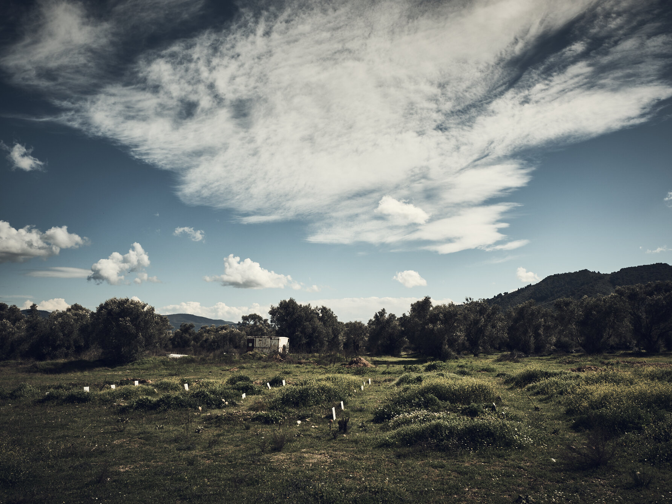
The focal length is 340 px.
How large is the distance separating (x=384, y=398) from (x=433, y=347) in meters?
45.2

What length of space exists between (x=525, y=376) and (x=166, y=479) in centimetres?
2854

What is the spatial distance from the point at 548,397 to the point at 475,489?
52.1 ft

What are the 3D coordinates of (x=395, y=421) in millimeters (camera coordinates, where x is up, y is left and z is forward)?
(-9151, -3241, 18052)

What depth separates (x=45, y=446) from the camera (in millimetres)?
14908

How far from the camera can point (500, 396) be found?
23.2 m

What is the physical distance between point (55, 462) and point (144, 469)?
12.0 ft

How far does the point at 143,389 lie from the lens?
27.4m

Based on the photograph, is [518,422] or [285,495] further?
[518,422]

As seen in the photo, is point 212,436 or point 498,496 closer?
point 498,496

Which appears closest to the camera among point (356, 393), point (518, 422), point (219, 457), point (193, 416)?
point (219, 457)

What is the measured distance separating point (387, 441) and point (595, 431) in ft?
29.1

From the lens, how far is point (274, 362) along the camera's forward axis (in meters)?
57.5

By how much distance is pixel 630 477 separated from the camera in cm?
1083

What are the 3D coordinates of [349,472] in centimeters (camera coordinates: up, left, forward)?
(-812, -50, 1233)

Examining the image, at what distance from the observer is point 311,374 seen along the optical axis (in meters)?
39.1

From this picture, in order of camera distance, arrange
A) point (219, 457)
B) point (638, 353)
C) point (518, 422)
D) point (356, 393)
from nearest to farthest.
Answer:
point (219, 457) < point (518, 422) < point (356, 393) < point (638, 353)

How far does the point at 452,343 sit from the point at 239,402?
5203 cm

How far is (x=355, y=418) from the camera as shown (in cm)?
2025

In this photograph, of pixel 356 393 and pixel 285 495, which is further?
pixel 356 393

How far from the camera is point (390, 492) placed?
10517 mm

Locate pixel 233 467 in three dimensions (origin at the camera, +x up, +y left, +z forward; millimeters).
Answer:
(-8352, 3931, 13054)

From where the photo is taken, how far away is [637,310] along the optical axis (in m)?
63.7
